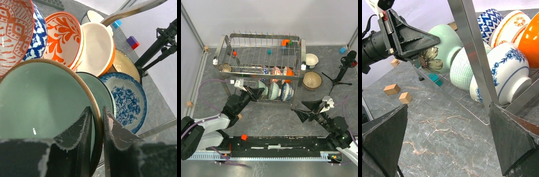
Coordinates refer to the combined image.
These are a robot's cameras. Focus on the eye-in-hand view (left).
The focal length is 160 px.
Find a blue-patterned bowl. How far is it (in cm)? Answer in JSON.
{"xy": [128, 99], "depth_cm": 30.4}
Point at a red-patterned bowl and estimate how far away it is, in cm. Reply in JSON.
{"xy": [2, 33], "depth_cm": 24.2}
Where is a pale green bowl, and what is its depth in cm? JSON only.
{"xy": [35, 99], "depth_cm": 17.3}
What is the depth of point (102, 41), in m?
0.311
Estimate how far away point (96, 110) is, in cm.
11.4
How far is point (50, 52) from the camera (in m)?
0.298
